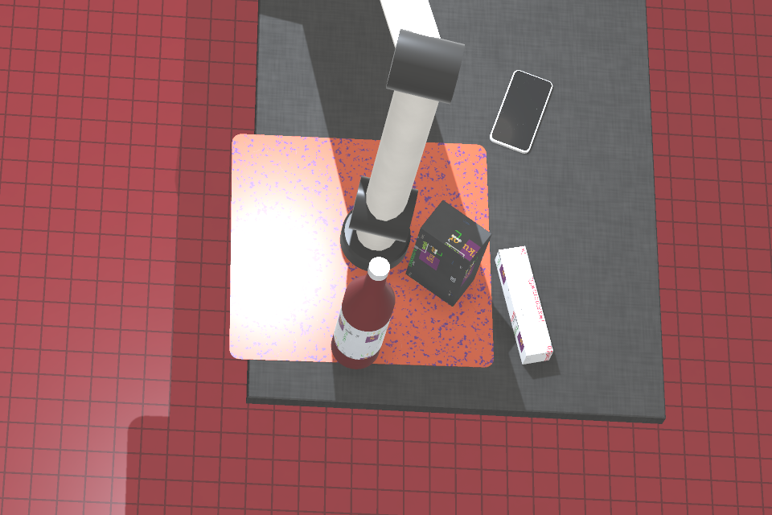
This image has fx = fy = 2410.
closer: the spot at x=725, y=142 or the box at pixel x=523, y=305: box at pixel x=523, y=305
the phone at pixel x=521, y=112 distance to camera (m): 3.9
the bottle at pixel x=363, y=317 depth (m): 3.5
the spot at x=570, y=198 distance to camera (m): 3.9
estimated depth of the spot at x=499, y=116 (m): 3.9
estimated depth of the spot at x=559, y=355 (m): 3.8
